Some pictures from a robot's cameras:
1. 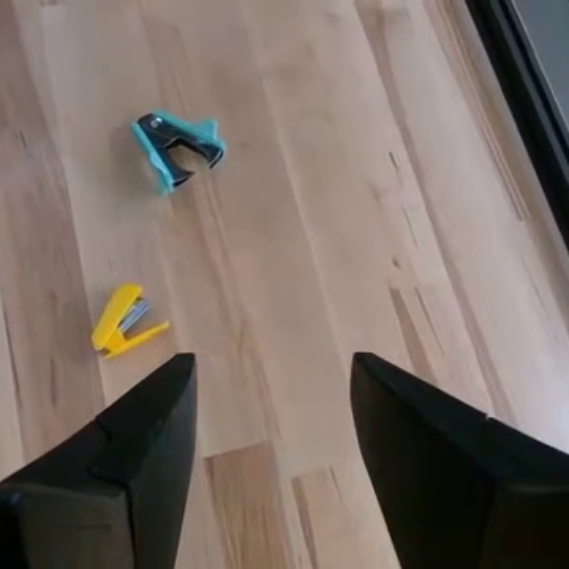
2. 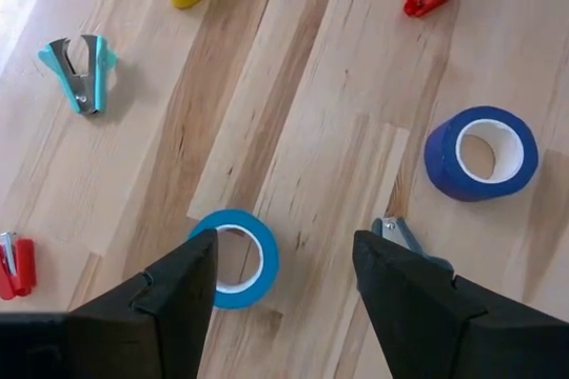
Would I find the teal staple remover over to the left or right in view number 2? left
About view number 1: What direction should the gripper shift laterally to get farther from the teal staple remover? right
